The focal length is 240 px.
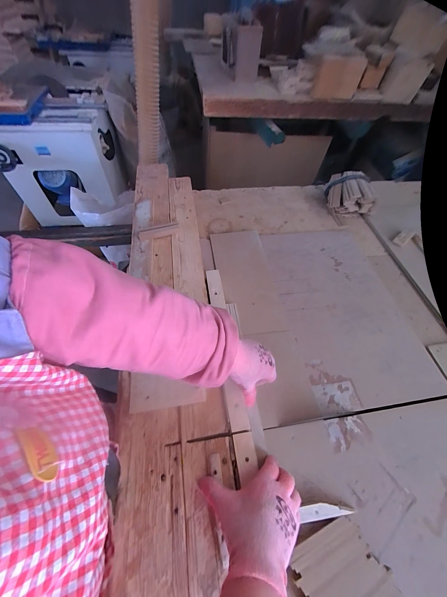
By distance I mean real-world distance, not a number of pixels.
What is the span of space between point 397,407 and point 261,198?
26.79 inches

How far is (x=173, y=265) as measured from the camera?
1.898ft

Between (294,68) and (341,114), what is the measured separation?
351mm

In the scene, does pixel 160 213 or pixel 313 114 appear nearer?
pixel 160 213

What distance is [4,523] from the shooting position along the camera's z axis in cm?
11.2

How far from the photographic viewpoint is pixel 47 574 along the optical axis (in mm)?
126

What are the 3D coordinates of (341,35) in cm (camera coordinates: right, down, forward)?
(58.6, -129.9, 117.7)

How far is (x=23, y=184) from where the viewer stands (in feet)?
4.165

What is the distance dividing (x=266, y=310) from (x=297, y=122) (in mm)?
1381

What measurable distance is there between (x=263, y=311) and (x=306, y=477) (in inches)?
12.20

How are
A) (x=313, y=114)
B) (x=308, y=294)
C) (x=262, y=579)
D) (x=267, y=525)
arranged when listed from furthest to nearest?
(x=313, y=114), (x=308, y=294), (x=267, y=525), (x=262, y=579)

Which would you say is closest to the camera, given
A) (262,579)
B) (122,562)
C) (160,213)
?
(262,579)

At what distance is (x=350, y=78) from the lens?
1.153m

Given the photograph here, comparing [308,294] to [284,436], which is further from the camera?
[308,294]

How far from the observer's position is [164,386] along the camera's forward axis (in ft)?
1.373

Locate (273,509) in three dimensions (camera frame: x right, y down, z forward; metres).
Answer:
(0.060, 0.252, 0.284)

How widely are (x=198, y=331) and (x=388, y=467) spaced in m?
0.404

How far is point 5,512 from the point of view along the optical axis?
115mm

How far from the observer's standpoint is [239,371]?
0.356 m

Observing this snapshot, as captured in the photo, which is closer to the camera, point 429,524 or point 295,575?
point 295,575

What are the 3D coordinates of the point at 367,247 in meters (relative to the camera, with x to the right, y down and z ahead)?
(0.426, -0.150, 0.702)

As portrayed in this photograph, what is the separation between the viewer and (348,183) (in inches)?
29.61

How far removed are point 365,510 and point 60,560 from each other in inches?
16.74
